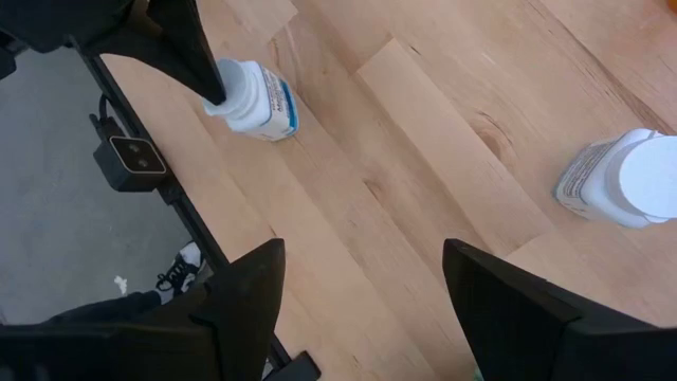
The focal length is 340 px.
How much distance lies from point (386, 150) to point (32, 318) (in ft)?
6.652

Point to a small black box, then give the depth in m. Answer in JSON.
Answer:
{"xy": [132, 158], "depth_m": 0.314}

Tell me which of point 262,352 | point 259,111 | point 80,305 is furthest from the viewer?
point 80,305

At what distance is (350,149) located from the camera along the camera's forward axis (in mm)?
293

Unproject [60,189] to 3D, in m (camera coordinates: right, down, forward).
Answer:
(-1.230, -0.007, 1.532)

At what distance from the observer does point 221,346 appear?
0.199 ft

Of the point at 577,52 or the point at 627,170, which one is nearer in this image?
the point at 627,170

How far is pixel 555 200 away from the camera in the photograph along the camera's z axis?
0.248 meters

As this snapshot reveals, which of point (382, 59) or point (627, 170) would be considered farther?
point (382, 59)

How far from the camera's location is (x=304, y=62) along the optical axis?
0.306 metres

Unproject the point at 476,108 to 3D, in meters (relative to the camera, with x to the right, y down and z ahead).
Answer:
(0.108, -0.064, 0.264)

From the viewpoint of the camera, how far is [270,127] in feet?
0.869

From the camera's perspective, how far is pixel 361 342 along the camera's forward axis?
0.290 meters

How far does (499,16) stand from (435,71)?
6.0 centimetres

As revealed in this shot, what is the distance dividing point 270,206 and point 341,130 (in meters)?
0.094

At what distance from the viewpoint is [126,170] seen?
0.299 meters

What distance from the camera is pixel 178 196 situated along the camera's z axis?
34.4cm

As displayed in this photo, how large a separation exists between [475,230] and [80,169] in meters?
1.741
